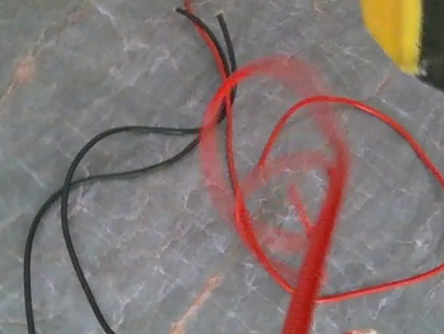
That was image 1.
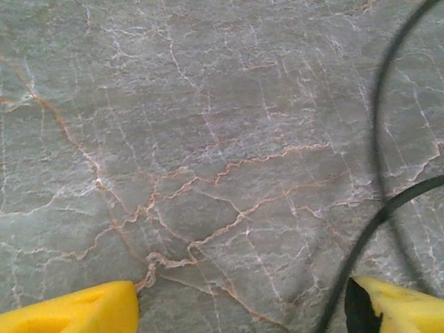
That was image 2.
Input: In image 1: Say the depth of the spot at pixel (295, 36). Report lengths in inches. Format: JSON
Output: {"value_in": 13.1}
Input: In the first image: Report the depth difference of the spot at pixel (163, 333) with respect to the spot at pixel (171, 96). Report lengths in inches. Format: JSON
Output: {"value_in": -1.7}
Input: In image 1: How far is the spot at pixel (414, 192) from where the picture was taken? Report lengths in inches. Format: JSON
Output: {"value_in": 12.1}
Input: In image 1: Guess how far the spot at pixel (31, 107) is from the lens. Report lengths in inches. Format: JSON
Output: {"value_in": 11.7}
